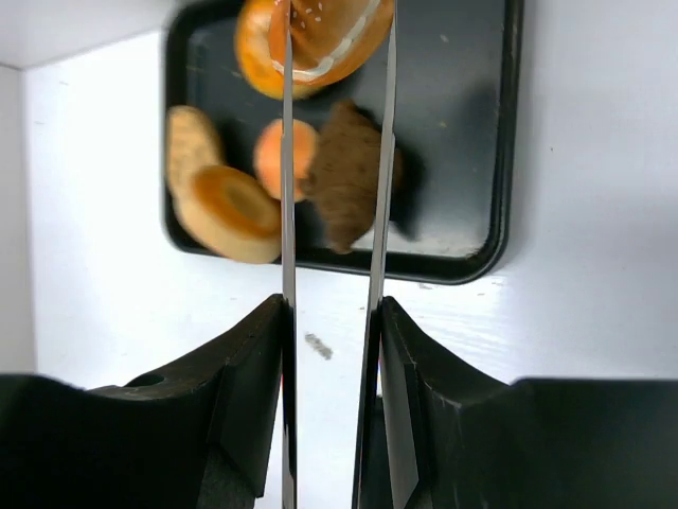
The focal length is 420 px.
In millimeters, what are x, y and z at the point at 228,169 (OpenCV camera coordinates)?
(-103, -70, 355)

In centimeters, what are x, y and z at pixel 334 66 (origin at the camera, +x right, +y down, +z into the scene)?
(-0.6, -8.3, 18.6)

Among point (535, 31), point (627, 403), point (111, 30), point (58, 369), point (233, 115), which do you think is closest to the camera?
point (627, 403)

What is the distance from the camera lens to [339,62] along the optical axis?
18.4 cm

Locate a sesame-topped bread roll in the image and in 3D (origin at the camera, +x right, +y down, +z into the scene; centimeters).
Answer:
(328, 37), at (-0.8, -9.2, 17.8)

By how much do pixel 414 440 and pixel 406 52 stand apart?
0.303 meters

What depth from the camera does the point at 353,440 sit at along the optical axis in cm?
35.8

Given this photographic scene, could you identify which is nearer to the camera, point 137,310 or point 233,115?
point 233,115

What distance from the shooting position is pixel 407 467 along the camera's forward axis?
74 mm

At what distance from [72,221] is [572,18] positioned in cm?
62.1

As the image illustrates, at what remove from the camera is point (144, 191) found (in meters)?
0.486

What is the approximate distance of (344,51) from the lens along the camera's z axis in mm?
181

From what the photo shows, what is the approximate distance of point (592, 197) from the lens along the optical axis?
257 mm

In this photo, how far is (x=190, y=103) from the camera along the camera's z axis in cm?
43.2

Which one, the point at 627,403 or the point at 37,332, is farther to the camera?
the point at 37,332

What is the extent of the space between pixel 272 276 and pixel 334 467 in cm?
18.1

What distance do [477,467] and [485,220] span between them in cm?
25.9

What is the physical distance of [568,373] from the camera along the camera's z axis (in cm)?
26.9
